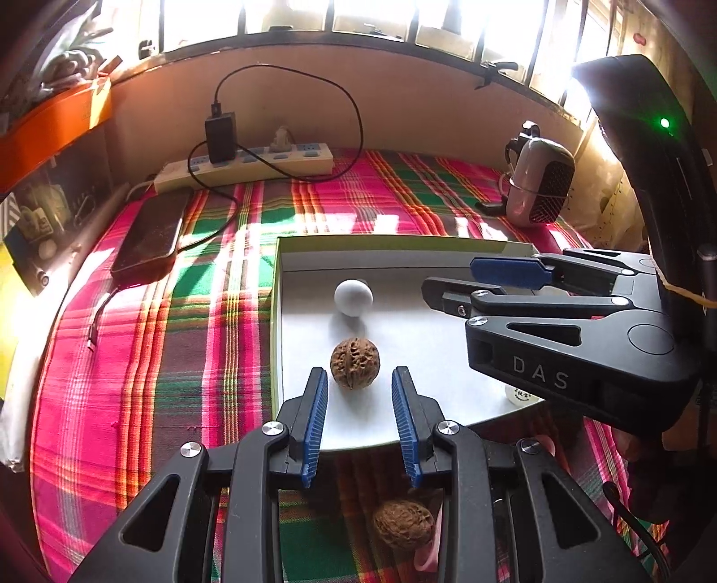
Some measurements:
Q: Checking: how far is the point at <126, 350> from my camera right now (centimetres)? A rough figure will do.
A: Roughly 15 centimetres from the viewpoint.
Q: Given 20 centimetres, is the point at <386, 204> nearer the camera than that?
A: No
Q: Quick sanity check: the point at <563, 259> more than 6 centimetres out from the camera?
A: Yes
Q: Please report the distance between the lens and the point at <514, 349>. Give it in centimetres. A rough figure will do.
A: Somewhere near 7 centimetres.
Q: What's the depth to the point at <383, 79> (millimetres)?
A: 348 millimetres.
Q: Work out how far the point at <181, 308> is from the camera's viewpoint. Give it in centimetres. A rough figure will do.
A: Roughly 18 centimetres.
